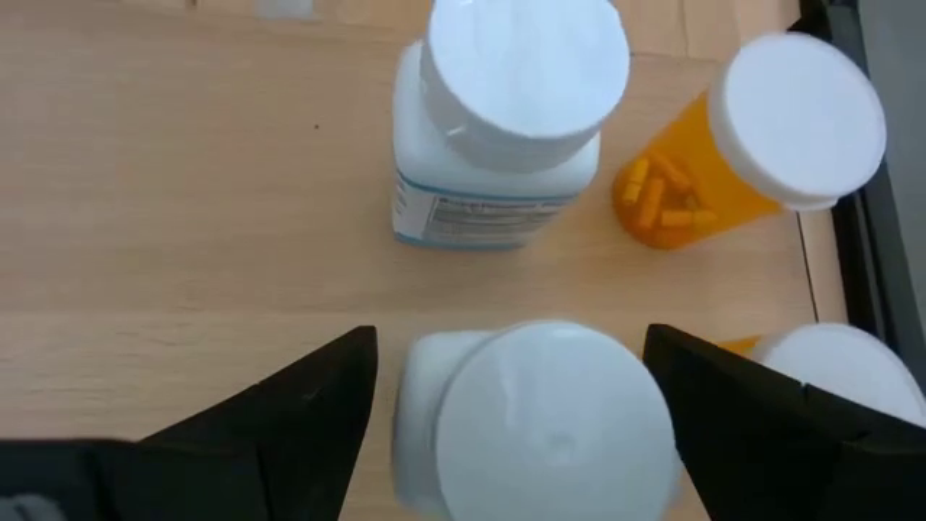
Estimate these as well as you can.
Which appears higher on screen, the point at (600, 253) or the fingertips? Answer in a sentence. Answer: The point at (600, 253) is higher in the image.
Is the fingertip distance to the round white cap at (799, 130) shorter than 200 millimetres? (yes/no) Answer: yes
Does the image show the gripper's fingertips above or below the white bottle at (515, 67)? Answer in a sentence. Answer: In the image, the gripper's fingertips are below the white bottle at (515, 67).
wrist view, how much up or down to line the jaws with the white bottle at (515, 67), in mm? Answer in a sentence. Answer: In the end effector frame, the vertical misalignment between the approach axis and the white bottle at (515, 67) is 59 millimetres up.
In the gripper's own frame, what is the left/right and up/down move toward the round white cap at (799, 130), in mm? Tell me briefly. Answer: You'd move 69 millimetres right and 46 millimetres up.
